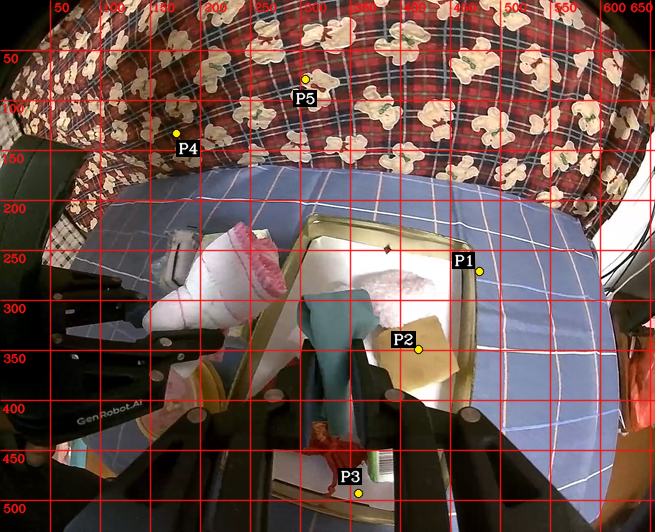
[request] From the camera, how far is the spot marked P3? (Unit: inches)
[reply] About 6.7 inches.
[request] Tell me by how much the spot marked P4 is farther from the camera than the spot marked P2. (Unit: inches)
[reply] About 6.3 inches.
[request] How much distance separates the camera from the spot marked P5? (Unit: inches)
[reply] About 10.9 inches.
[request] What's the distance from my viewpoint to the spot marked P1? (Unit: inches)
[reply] About 11.4 inches.
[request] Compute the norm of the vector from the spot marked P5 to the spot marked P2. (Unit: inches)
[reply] About 14.8 inches.
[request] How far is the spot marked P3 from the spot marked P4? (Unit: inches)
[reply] About 24.3 inches.
